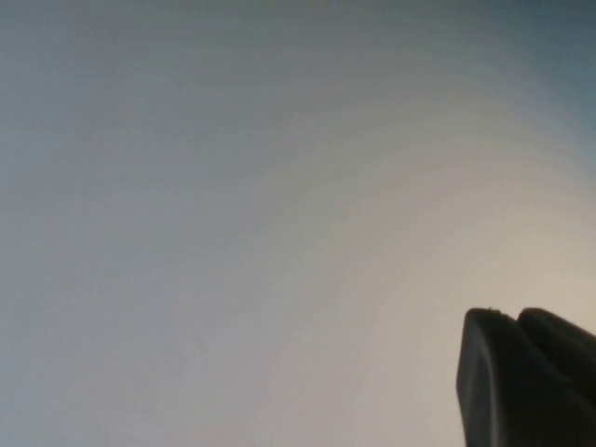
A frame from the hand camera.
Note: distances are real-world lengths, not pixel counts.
the spot at (x=586, y=386) to the spot at (x=473, y=338) straight line	2 centimetres
closest to lens, the spot at (x=547, y=334) or the spot at (x=539, y=425)	The spot at (x=539, y=425)
the spot at (x=527, y=422) depth estimate	7 centimetres
